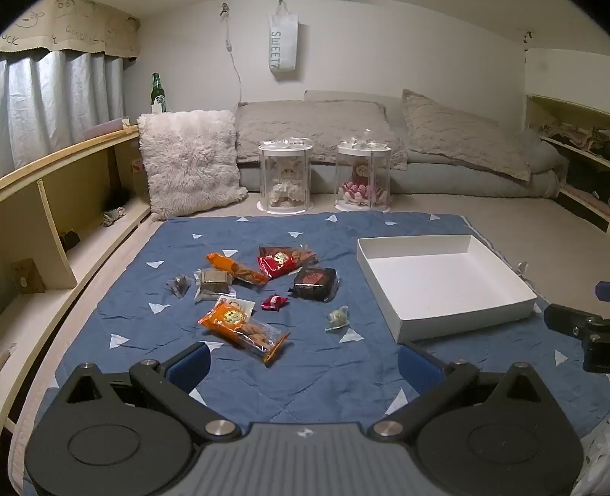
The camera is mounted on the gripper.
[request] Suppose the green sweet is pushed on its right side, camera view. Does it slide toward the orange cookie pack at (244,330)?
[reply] Yes.
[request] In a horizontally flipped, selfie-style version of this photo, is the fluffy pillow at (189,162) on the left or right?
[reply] Right.
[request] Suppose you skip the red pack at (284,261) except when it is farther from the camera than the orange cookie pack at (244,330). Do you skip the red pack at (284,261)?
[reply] No.
